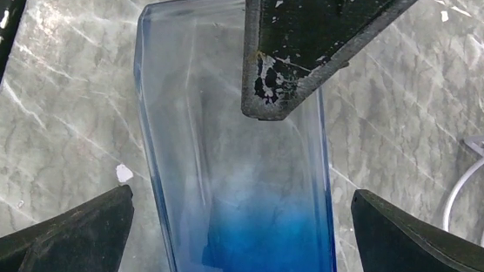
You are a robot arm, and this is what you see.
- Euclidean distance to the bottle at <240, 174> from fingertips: 1.0 inches
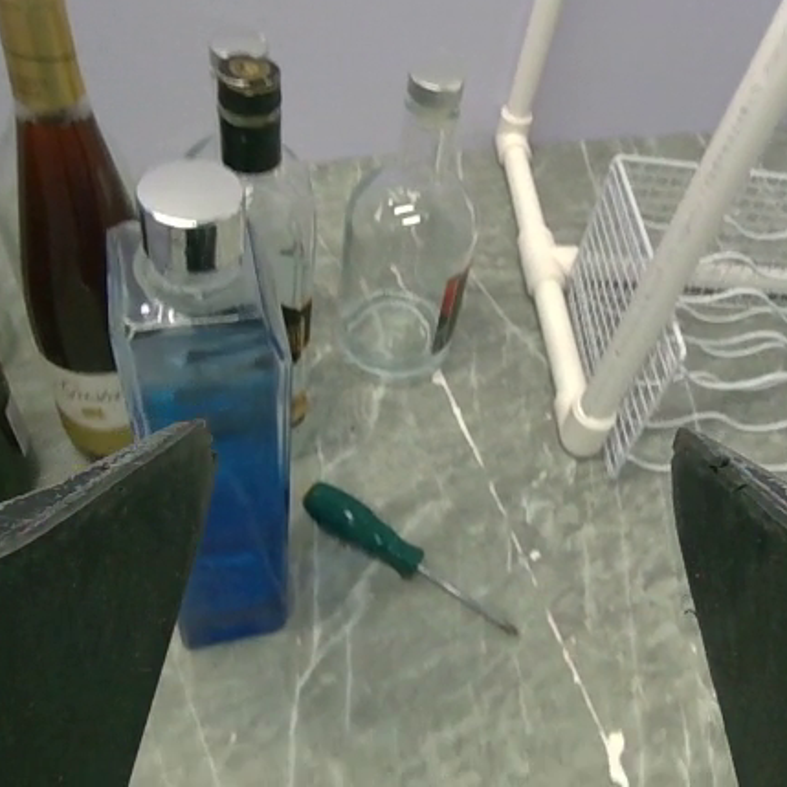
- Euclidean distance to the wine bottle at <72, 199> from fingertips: 12.2 inches
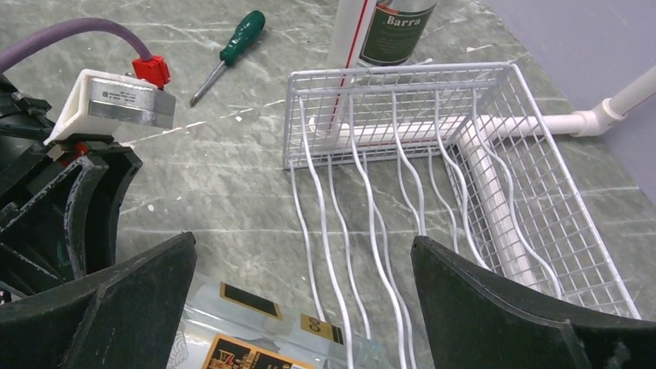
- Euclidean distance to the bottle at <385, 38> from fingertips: 13.8 inches
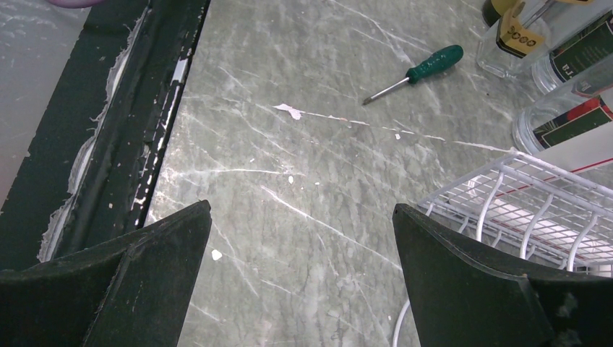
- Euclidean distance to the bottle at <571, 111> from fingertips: 13.7 inches
